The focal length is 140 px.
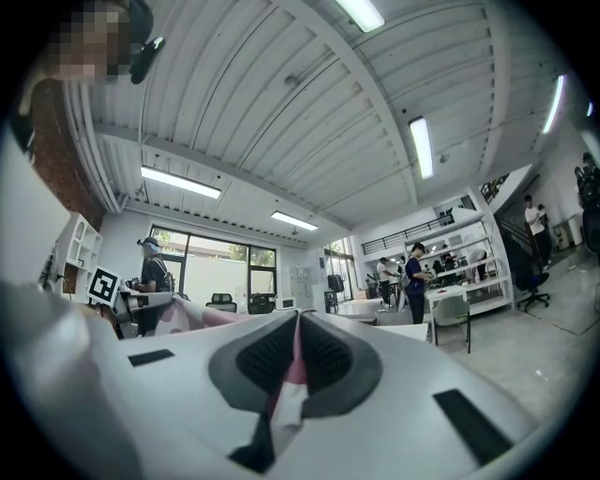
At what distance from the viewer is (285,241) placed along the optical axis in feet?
15.203

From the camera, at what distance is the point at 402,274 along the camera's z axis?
6.931 feet

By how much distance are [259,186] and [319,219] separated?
6.148 ft

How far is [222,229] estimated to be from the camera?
331.1 centimetres

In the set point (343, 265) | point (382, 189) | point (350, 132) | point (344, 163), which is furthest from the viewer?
point (343, 265)

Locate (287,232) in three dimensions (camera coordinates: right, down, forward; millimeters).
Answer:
(-442, -229, 4344)

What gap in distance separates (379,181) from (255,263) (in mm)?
3826

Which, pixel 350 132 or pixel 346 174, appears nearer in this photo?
pixel 350 132

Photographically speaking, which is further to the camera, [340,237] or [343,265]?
[343,265]

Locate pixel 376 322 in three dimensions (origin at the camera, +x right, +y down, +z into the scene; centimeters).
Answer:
(189.0, 206.7, 302.8)

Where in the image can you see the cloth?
(289,376)

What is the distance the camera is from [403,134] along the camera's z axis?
56.56 inches

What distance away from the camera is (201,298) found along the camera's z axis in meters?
2.868

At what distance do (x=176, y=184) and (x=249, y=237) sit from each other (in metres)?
2.518

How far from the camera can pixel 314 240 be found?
510.3cm

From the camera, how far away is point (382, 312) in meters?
3.090

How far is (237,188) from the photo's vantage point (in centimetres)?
232.9

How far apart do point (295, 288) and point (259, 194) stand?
2710mm
